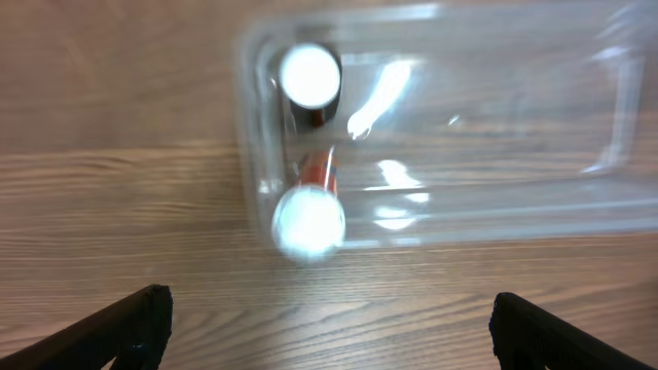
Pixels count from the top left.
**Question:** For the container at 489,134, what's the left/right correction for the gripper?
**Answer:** right by 14.0 cm

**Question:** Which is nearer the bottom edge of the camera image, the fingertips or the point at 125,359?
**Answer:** the point at 125,359

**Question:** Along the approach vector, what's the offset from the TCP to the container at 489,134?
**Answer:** 21.1 cm

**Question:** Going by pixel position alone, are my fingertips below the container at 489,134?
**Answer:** yes

